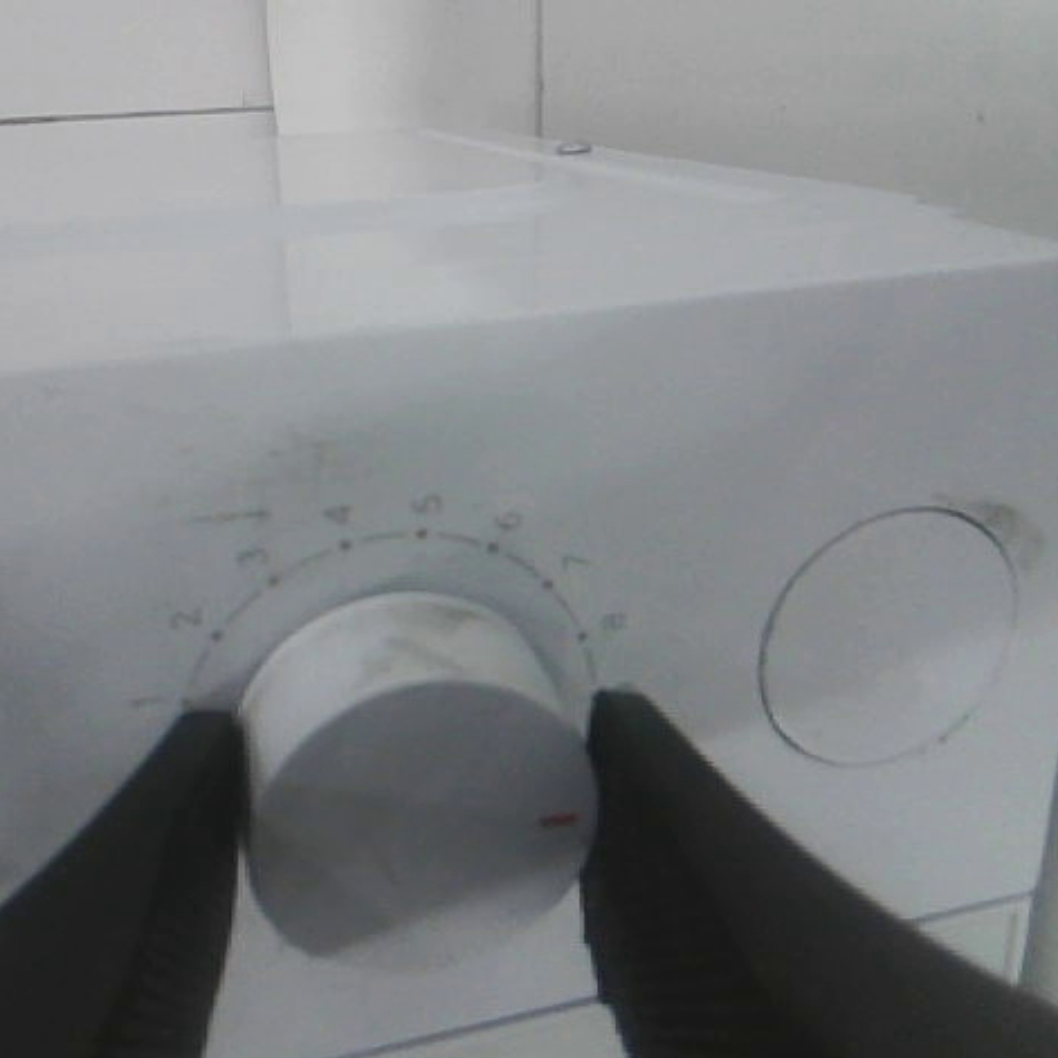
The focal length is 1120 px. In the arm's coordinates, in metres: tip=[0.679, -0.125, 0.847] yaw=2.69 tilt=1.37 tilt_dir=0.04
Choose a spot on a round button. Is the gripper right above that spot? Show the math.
Round button: at (888, 636)
Going straight down, the gripper lands at: (393, 788)
Gap right in the picture: about -0.007 m (measured in the arm's xy plane; from this camera angle, the point appears right of the landing spot)
Gap up in the picture: about 0.000 m
Picture right, in the arm's axes = (cos(yaw), sin(yaw)) = (cos(2.69), sin(2.69)) = (-0.900, 0.436)
Picture up, in the arm's axes = (-sin(yaw), cos(yaw)) = (-0.436, -0.900)
Move = gap right * picture right + gap up * picture up = -0.007 * (-0.900, 0.436) + 0.000 * (-0.436, -0.900) = (0.006, -0.003) m
New position = tip + move = (0.679, -0.125) + (0.006, -0.003) = (0.685, -0.128) m
Length of the move = sqrt(0.006^2 + (-0.003)^2) = 0.007 m
Lined up (within 0.02 m)? 0.007 < 0.02, so yes
